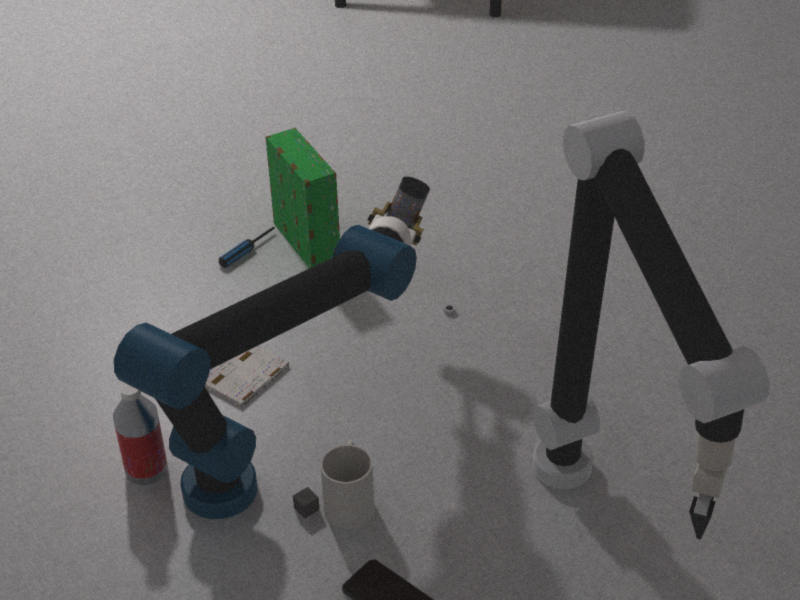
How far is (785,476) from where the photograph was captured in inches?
82.87

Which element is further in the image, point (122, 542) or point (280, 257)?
point (280, 257)

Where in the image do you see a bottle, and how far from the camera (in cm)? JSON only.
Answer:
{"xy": [409, 200], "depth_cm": 224.4}

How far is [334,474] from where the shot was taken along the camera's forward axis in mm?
2060

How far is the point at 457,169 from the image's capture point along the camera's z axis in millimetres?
2750

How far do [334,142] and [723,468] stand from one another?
55.64 inches

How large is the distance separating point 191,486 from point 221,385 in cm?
24.9

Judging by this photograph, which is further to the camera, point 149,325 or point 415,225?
point 415,225

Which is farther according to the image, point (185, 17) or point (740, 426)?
point (185, 17)

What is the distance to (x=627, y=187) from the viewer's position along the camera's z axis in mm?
1644

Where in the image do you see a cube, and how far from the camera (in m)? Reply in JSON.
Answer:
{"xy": [306, 502], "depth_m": 2.043}

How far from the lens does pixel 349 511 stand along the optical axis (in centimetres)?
201.3

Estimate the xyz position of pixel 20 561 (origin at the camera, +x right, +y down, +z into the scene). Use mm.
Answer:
(-567, 391, 2002)

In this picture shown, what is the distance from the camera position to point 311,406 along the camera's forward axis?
223.9 cm

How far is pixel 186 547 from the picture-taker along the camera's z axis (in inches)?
79.42

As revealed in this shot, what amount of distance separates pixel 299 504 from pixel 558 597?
41.5cm

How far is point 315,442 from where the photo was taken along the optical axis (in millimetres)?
2177

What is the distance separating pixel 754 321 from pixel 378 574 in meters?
0.863

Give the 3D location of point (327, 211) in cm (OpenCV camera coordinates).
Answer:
(-13.2, -16.1, 243.8)
